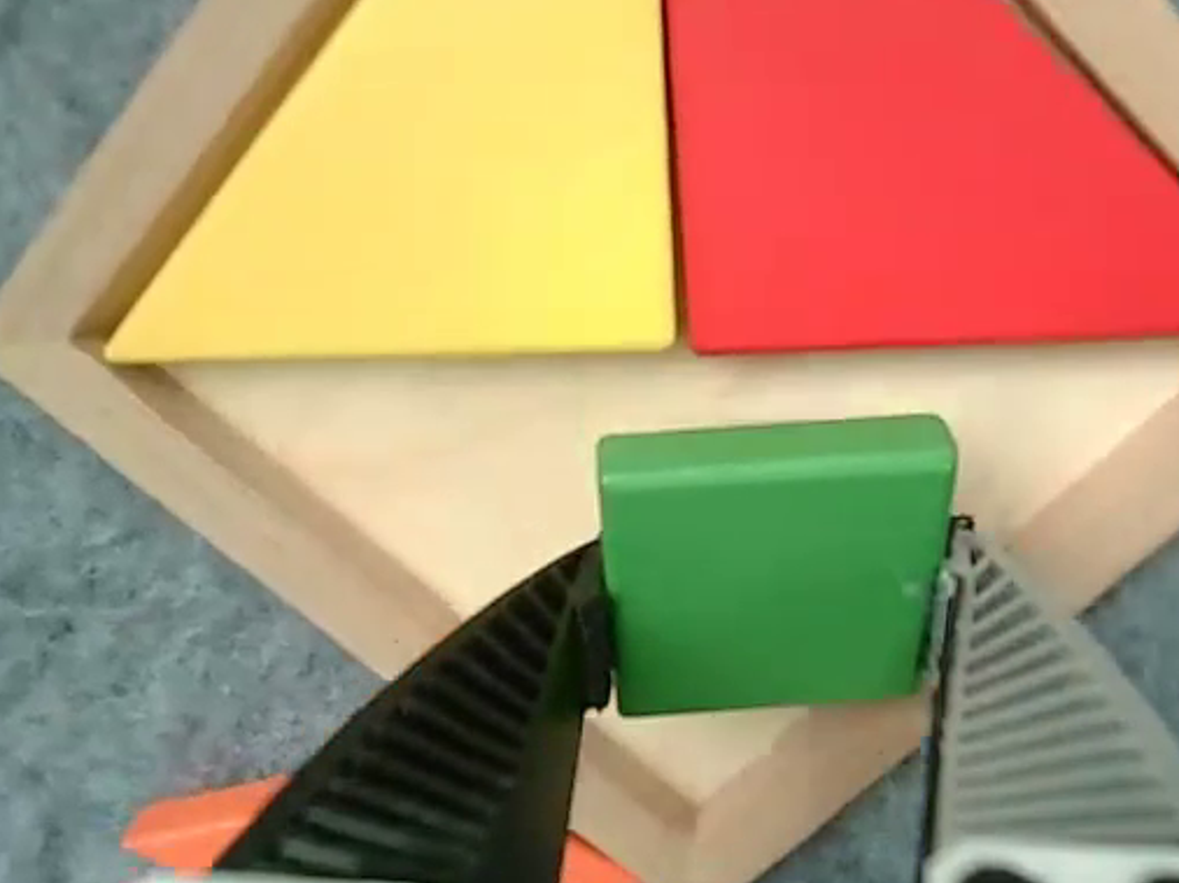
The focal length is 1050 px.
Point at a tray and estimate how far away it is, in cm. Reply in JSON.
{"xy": [45, 348], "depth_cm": 12.6}
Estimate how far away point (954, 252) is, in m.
0.115
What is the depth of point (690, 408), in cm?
13.2
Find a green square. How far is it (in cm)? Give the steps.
Position in the image: (774, 557)
Edge pixels: (604, 578), (941, 553)
Span in the image = √((941 - 604)² + (578 - 553)²) = 338 px
Real span ≈ 3.7 cm
Distance from the camera = focal length × real span / span in the image = 1050 × 3.7 / 338 = 11.5 cm
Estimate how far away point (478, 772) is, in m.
0.090
